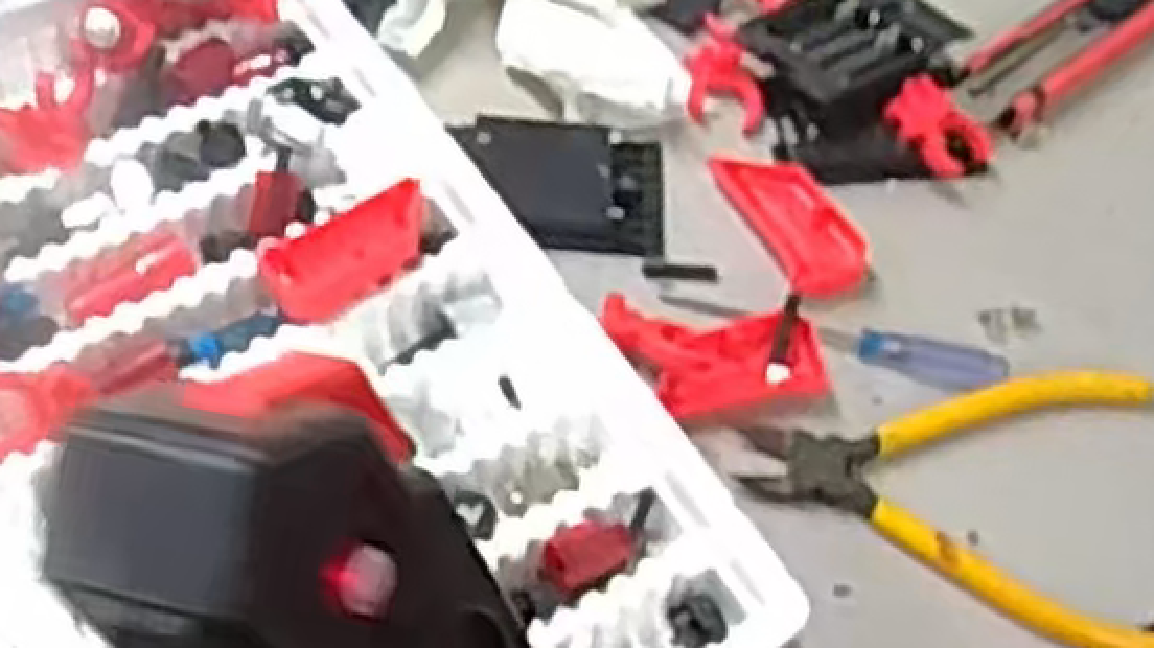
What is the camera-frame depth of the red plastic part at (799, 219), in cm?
56.8
